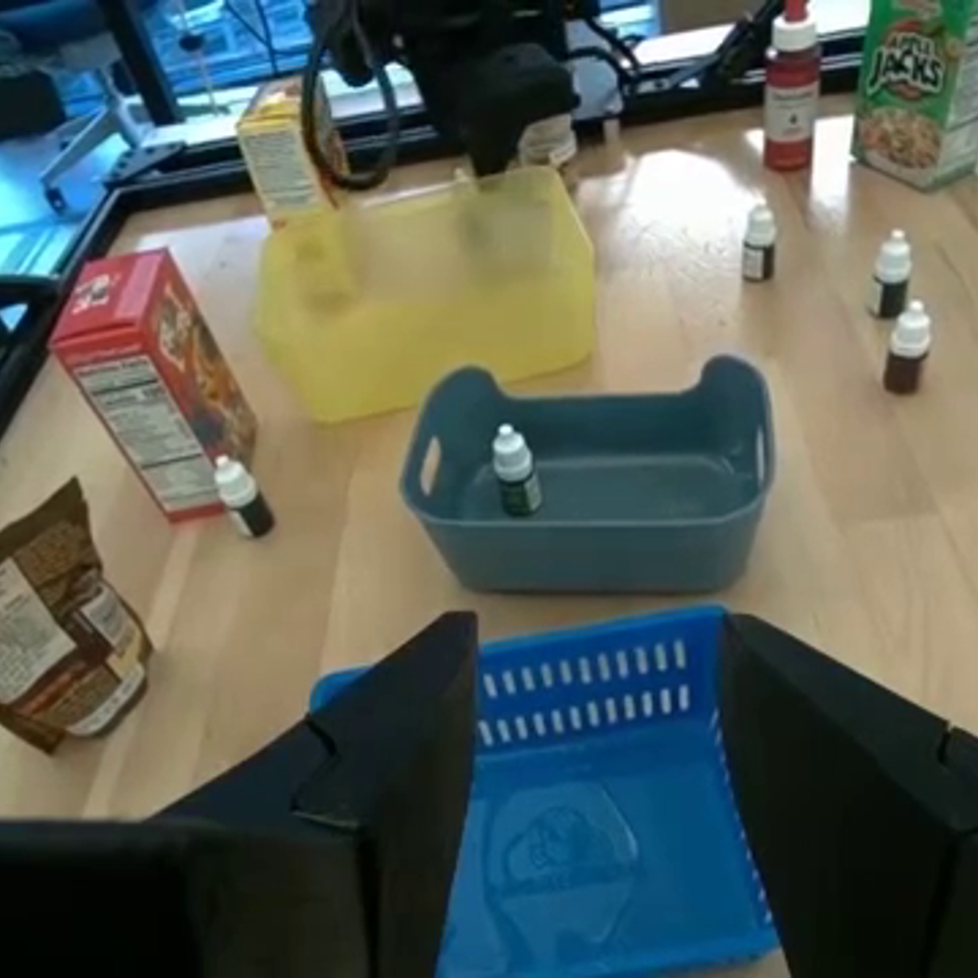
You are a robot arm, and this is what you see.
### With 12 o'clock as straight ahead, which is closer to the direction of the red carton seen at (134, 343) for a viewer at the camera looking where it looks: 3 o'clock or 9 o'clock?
9 o'clock

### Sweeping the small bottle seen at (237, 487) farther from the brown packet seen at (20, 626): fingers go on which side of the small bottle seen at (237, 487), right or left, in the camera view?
left

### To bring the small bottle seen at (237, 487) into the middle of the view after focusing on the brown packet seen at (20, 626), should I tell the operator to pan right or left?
right

